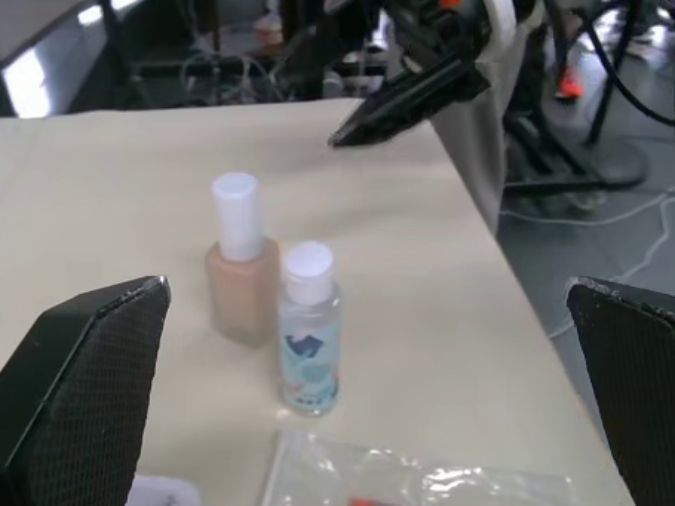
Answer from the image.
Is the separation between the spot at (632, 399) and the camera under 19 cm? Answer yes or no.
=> Yes
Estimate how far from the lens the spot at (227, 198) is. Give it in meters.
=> Estimated at 0.31 m.
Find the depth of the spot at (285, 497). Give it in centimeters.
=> It's about 29 cm away.
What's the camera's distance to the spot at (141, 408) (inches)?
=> Estimated at 3 in.
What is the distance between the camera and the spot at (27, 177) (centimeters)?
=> 52 cm or so.
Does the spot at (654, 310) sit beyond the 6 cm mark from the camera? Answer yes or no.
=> Yes
